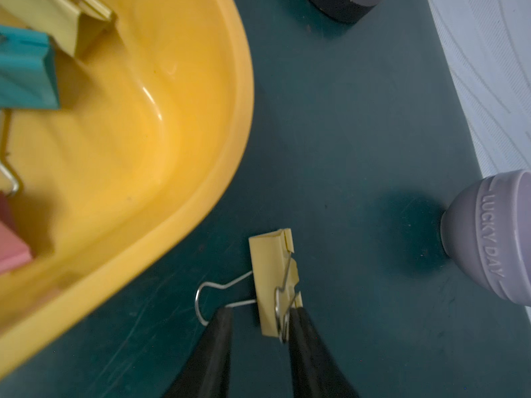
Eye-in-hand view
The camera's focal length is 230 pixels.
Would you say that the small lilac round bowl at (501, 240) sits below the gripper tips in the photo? no
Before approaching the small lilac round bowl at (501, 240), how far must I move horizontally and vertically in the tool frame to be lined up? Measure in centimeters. right by 20.6, down by 2.9
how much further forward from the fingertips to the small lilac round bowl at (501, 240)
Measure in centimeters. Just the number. 9.1
